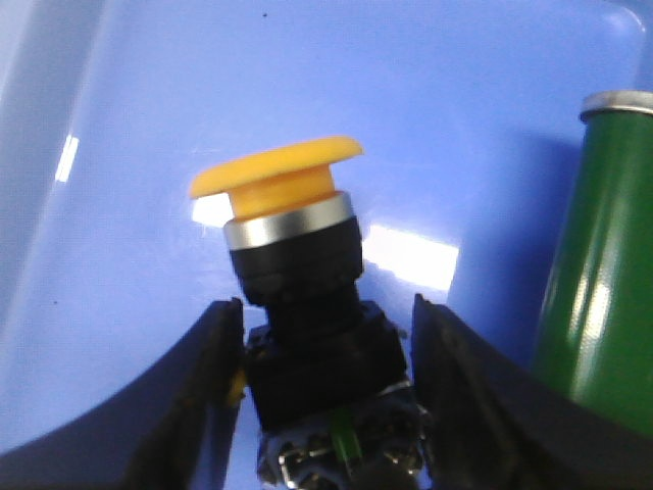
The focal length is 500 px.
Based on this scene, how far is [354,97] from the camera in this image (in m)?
0.213

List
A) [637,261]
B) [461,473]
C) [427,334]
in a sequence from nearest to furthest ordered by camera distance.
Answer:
[461,473] < [427,334] < [637,261]

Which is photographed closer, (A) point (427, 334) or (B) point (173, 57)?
(A) point (427, 334)

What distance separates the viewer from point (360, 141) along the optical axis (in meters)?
0.213

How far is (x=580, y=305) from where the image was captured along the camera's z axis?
14.7 cm

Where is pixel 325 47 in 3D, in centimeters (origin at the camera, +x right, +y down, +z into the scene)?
(-0.1, -7.4, 21.4)

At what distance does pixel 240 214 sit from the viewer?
0.370 feet

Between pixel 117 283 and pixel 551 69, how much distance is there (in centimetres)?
20.0

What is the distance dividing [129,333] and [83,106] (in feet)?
0.311

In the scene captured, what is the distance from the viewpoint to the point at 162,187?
21.1cm

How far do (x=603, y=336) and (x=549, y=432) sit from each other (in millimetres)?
89

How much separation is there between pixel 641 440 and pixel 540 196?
15.1cm

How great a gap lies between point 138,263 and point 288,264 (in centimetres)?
12.4

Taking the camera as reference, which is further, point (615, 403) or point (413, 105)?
point (413, 105)

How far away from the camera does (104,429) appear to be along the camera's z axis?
6.9 centimetres

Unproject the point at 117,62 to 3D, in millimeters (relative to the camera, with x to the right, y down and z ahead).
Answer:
(-88, -67, 211)

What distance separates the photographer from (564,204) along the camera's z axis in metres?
0.205

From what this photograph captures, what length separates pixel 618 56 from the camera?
0.208m

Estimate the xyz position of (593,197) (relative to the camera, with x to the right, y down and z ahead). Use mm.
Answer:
(79, -7, 150)

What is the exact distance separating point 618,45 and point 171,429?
222 mm

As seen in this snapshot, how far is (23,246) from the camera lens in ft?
0.667

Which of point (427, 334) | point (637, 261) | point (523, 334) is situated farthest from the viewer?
point (523, 334)

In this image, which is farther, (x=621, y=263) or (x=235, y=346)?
(x=621, y=263)
